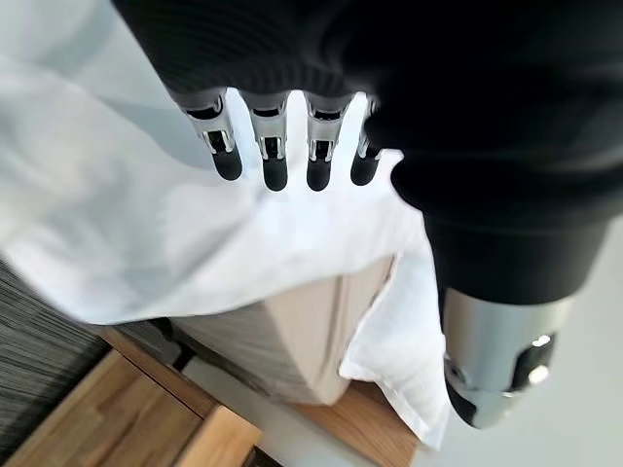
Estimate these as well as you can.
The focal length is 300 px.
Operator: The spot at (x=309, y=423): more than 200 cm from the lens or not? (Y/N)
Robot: N.
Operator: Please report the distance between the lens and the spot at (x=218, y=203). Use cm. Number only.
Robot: 18.4
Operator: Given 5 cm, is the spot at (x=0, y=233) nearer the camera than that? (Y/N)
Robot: N.
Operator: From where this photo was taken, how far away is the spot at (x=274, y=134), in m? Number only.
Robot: 0.139
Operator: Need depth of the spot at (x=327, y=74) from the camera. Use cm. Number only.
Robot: 7.0
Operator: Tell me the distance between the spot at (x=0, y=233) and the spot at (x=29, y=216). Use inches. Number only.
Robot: 0.5
